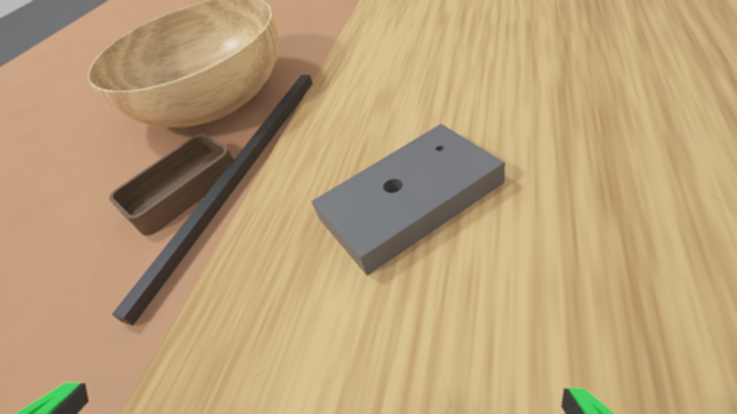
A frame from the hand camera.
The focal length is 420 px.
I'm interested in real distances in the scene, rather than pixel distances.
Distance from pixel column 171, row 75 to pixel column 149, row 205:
169 mm
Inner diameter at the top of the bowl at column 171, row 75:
148 mm
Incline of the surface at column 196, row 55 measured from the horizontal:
46 deg
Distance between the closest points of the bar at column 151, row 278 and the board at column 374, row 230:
70 mm
